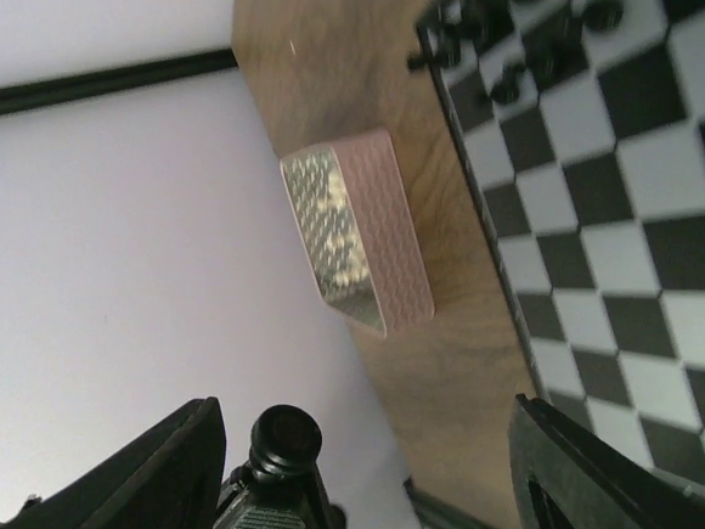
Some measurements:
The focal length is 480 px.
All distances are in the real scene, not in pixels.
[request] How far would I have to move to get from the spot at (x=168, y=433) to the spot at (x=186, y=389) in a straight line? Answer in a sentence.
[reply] Taking depth into account, the spot at (x=168, y=433) and the spot at (x=186, y=389) are 634 mm apart.
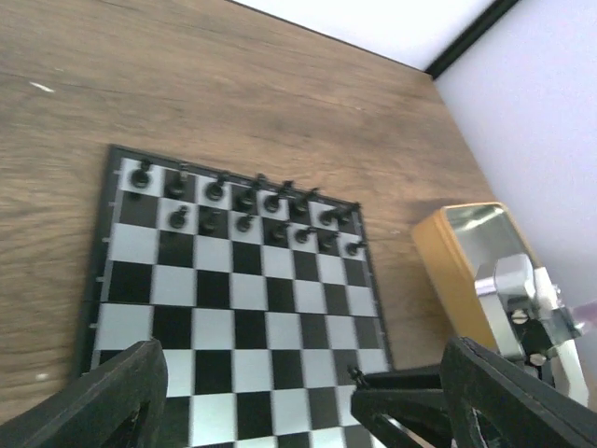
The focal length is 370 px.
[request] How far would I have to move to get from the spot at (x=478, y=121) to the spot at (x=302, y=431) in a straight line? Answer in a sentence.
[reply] Taking depth into account, the spot at (x=478, y=121) and the spot at (x=302, y=431) are 750 mm apart.
